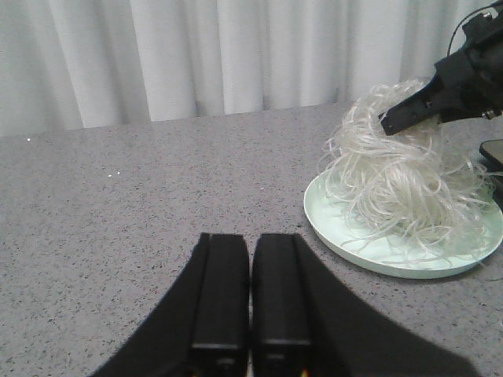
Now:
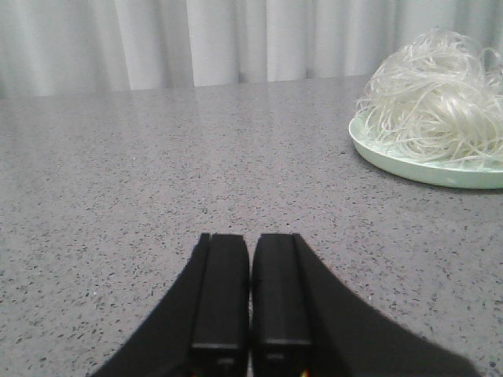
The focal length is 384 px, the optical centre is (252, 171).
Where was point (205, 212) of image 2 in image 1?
hidden
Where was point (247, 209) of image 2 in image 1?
hidden
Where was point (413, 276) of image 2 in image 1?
out of view
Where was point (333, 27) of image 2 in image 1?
[288, 57]
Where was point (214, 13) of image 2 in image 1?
[167, 49]
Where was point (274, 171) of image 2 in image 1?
hidden
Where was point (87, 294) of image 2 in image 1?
out of view
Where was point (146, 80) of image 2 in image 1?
[100, 116]
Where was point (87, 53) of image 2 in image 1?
[33, 89]
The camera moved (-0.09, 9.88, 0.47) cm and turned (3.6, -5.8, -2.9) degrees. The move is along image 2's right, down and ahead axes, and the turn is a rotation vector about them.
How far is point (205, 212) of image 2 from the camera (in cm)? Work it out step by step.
Match in image 1: hidden, so can't triangulate
Depth ≈ 29.3 cm
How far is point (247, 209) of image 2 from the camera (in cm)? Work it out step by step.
Match in image 1: hidden, so can't triangulate
Depth ≈ 29.2 cm
